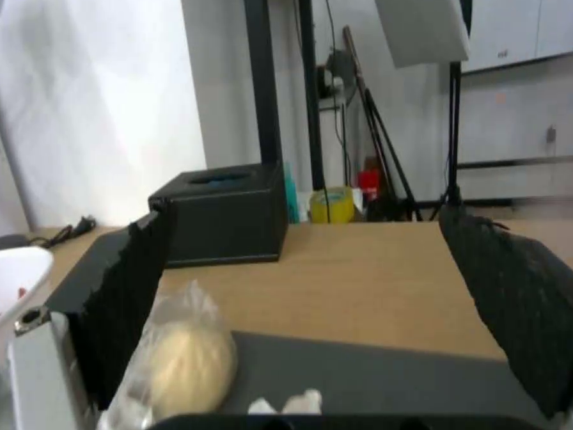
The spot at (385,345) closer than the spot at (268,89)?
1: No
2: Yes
2

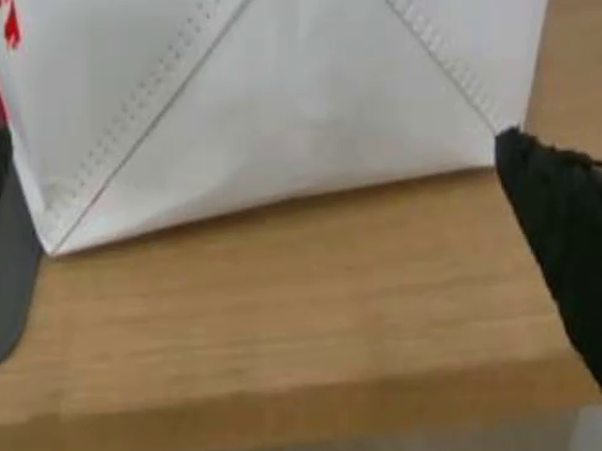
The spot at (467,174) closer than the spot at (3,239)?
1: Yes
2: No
2

